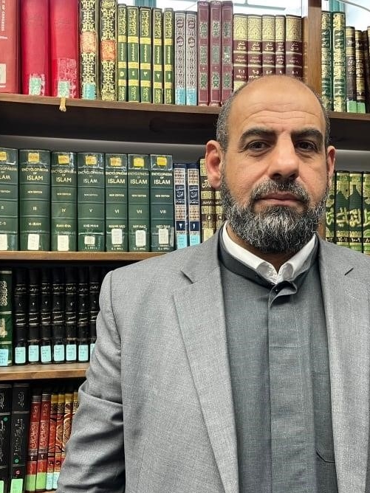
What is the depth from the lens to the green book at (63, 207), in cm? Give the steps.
Opposite edges: (64, 151), (63, 251)
Real size across the view ~ 29.3 cm
Size in the image = sqrt((64 - 63)**2 + (251 - 151)**2) = 100 px
Focal length ~ 490 px
Depth = focal length * real size / size in the image = 490 * 29.3 / 100 = 143.6 cm
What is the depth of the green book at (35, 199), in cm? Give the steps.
Opposite edges: (35, 149), (35, 250)
Real size across the view ~ 29.2 cm
Size in the image = 250 - 149 = 101 px
Depth = focal length * real size / size in the image = 490 * 29.2 / 101 = 141.7 cm
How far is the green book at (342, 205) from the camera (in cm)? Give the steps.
Opposite edges: (342, 172), (341, 246)
Real size across the view ~ 24.2 cm
Size in the image = sqrt((342 - 341)**2 + (246 - 172)**2) = 74 px
Depth = focal length * real size / size in the image = 490 * 24.2 / 74 = 160.2 cm
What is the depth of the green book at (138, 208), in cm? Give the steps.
Opposite edges: (138, 154), (138, 251)
Real size across the view ~ 29.3 cm
Size in the image = 251 - 154 = 97 px
Depth = focal length * real size / size in the image = 490 * 29.3 / 97 = 148.0 cm
